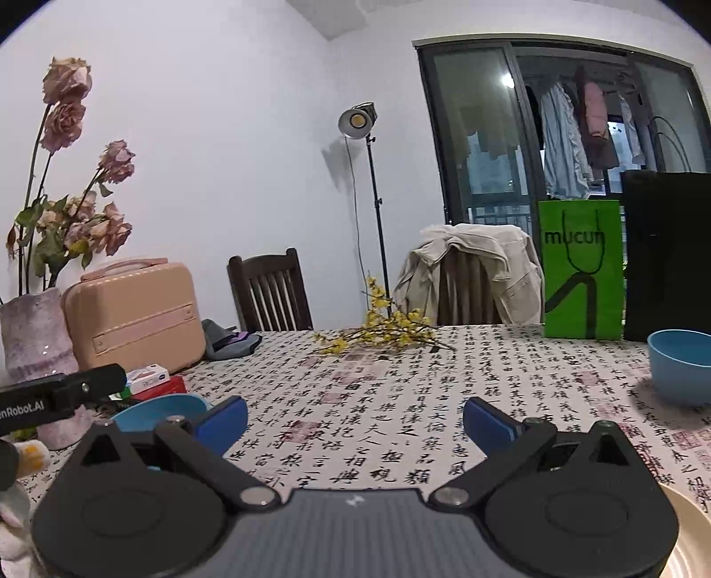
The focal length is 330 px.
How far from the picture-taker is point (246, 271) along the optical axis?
1.106 meters

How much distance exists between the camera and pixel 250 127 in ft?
3.865

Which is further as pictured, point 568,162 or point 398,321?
point 568,162

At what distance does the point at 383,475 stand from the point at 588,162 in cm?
285.0

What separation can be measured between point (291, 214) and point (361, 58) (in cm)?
147.9

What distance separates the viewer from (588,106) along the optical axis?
1775 mm

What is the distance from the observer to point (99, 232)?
38.1cm

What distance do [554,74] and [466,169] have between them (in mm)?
1480

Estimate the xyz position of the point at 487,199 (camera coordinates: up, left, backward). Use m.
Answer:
(0.818, -0.879, -1.995)

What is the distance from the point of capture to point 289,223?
1.460 meters

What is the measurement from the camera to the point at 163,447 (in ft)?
0.240

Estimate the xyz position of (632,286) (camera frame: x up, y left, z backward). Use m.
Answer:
(0.067, -0.541, -0.477)

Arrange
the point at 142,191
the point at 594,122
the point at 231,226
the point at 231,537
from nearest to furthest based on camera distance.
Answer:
1. the point at 231,537
2. the point at 142,191
3. the point at 231,226
4. the point at 594,122

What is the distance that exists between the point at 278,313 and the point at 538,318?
107.2 centimetres

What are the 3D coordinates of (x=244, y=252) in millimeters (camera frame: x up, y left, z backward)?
(255, 416, -1161)

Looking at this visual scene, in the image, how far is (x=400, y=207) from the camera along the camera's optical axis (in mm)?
1981

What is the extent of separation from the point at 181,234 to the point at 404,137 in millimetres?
1617

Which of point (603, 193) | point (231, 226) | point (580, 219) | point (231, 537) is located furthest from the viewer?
point (603, 193)

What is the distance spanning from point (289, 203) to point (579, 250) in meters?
1.264

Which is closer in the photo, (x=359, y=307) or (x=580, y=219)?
(x=580, y=219)

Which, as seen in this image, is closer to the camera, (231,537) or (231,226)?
(231,537)

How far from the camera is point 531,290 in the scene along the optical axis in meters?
1.213

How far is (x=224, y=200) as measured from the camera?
1.063 meters
